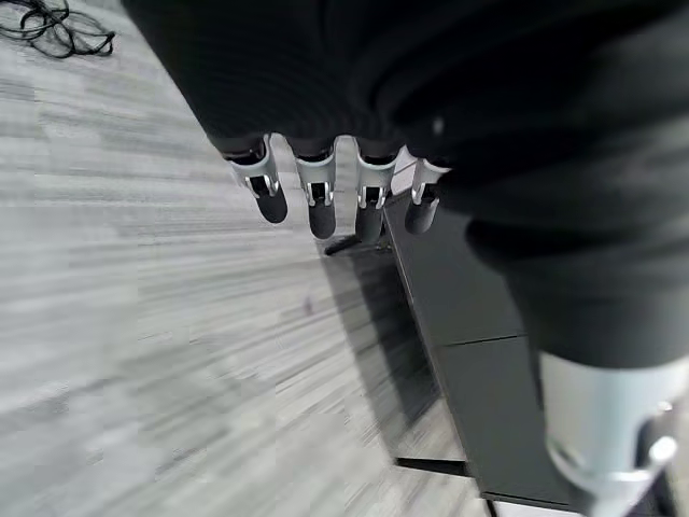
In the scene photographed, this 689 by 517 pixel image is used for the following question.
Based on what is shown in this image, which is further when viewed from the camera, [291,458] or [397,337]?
[397,337]

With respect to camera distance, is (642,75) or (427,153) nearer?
(642,75)

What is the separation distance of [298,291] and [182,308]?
0.29 metres

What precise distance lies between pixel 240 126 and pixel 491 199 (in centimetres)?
6.4

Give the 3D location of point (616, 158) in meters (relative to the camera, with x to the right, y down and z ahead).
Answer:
(0.040, -0.018, 0.051)

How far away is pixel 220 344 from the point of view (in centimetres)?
68.5

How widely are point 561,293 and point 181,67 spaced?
9.3 centimetres

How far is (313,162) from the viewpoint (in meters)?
0.14

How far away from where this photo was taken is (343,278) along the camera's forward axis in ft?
3.34

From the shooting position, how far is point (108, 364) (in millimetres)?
543

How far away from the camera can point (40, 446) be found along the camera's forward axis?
0.46 m

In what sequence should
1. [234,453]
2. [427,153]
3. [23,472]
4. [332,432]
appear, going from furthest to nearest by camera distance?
[332,432]
[234,453]
[23,472]
[427,153]

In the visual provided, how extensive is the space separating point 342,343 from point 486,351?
0.38 meters

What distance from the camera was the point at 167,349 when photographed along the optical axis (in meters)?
0.61

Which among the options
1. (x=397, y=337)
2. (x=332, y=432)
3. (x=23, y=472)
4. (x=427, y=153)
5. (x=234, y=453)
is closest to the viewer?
(x=427, y=153)

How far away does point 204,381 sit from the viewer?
64.3 centimetres

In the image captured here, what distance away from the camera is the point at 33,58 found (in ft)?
1.88

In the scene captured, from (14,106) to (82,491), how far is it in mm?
609

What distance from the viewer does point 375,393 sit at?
1002 millimetres

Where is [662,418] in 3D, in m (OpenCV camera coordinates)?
(0.072, 0.033, 0.078)

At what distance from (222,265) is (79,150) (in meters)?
0.31

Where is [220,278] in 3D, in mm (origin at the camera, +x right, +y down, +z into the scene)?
(-279, 0, 718)

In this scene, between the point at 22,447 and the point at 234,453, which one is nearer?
the point at 22,447
